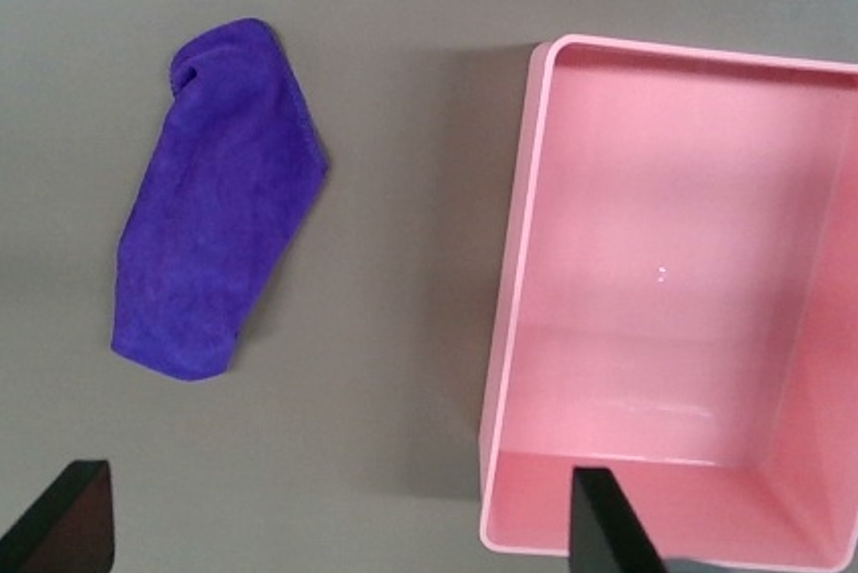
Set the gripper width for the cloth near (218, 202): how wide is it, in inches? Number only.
4.3

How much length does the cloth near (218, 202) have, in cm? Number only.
24.7

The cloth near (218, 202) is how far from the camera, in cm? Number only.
51.1

